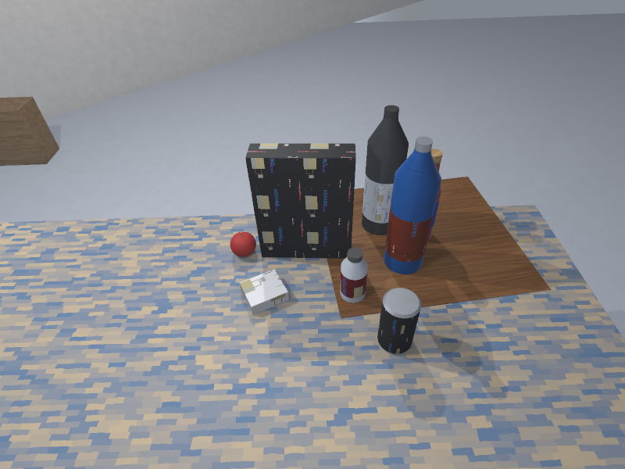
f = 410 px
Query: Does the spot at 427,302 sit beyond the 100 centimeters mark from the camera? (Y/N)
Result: N.
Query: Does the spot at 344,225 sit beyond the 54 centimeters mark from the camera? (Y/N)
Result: Y.
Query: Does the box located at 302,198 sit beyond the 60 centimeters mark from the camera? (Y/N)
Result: Y.
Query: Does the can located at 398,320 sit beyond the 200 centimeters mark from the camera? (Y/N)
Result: N.
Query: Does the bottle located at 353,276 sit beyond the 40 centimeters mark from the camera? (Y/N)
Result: Y.
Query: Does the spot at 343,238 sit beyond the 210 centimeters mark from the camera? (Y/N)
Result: N.
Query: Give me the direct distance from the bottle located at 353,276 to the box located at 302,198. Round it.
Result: 19 centimeters.
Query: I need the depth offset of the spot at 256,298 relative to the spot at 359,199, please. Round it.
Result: -27 centimeters.
